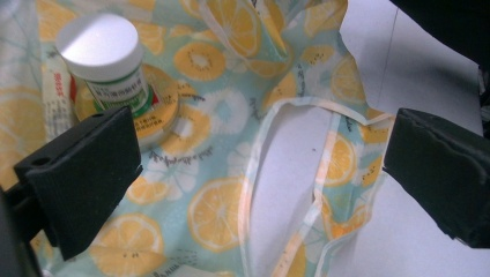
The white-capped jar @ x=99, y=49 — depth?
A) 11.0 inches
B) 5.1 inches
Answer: B
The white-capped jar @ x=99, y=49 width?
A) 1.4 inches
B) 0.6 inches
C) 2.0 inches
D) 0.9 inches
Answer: A
